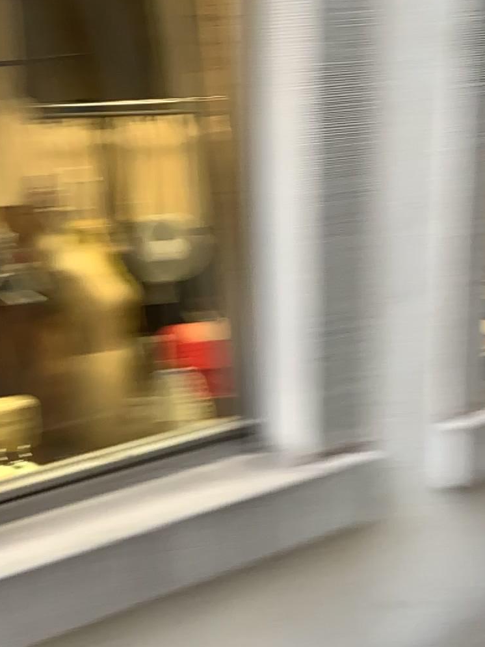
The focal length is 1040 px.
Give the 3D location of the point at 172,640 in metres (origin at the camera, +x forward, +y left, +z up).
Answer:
(1.89, 0.13, -0.58)

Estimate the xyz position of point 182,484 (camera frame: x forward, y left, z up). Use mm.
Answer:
(1898, 110, -293)

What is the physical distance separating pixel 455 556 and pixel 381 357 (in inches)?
23.3

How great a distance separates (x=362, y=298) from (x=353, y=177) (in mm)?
243

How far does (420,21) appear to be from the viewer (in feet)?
6.56

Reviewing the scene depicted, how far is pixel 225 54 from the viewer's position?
5.81 feet

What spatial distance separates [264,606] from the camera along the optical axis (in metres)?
2.03

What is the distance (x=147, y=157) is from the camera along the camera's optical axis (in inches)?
79.8

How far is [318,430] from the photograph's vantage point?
205cm

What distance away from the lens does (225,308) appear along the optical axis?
189 centimetres

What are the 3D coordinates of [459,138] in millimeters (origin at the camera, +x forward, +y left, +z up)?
(2186, -455, 387)

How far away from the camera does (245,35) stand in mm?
1762

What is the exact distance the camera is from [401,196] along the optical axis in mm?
2064

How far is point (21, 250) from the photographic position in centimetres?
398
